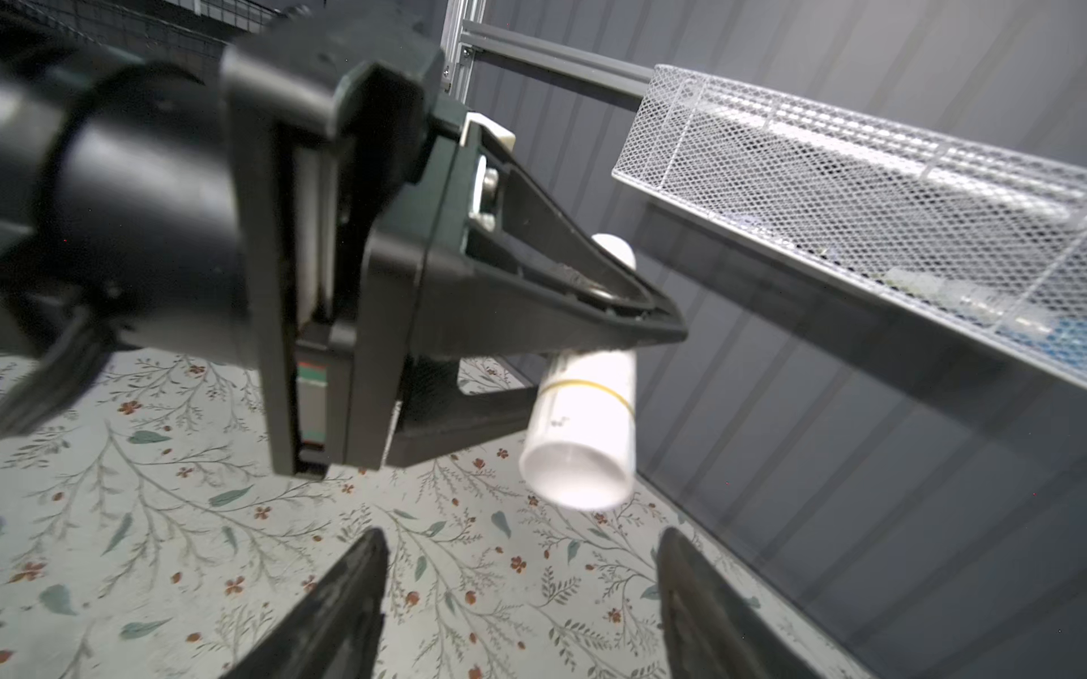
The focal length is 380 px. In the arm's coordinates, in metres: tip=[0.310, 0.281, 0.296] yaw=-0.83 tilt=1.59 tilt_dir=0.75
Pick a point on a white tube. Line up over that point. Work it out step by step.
White tube: at (582, 434)
Going straight down, the gripper lands at: (519, 548)
Gap right in the picture ≈ 0.001 m
Gap up in the picture ≈ -0.001 m
Picture right, in the arm's axes = (cos(yaw), sin(yaw)) = (cos(-0.83), sin(-0.83)) = (0.675, -0.738)
Picture up, in the arm's axes = (-sin(yaw), cos(yaw)) = (0.738, 0.675)
Move = gap right · picture right + gap up · picture up = 0.001 · (0.675, -0.738) + (-0.001) · (0.738, 0.675) = (0.000, -0.001) m
Target = tip + move = (0.310, 0.281) + (0.000, -0.001) = (0.310, 0.280) m
Length of the move = √(0.000² + (-0.001)²) = 0.001 m
Lined up before moving (within 0.02 m)? 0.001 < 0.02, so yes
